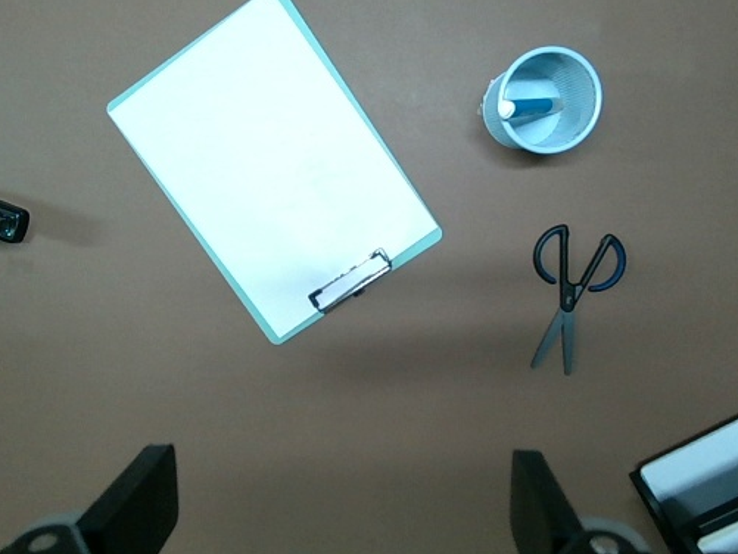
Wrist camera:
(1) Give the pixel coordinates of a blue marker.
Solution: column 532, row 106
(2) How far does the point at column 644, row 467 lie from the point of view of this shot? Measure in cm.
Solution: Approx. 62.3 centimetres.
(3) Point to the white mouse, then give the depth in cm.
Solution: Not in this picture.
